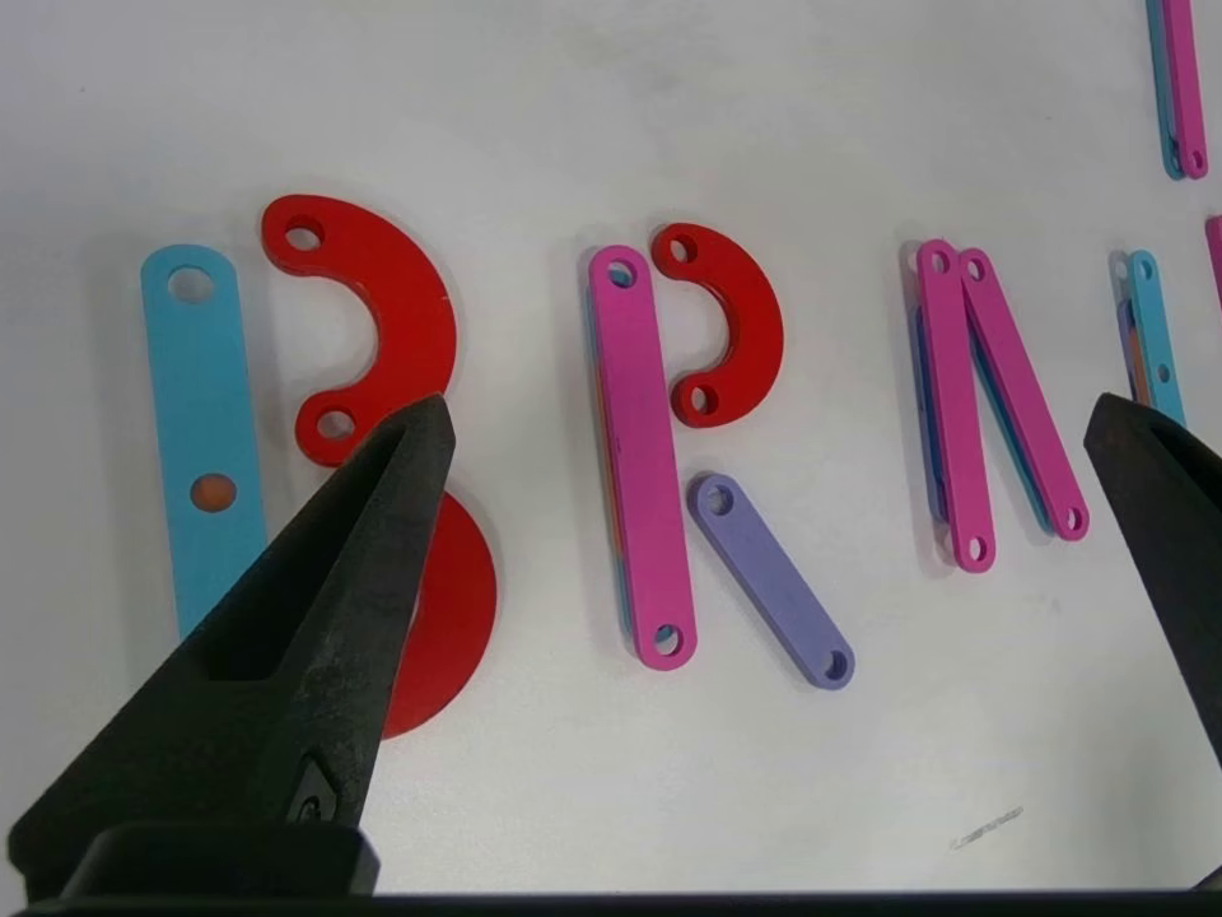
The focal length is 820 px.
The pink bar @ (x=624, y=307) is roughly 20 mm across.
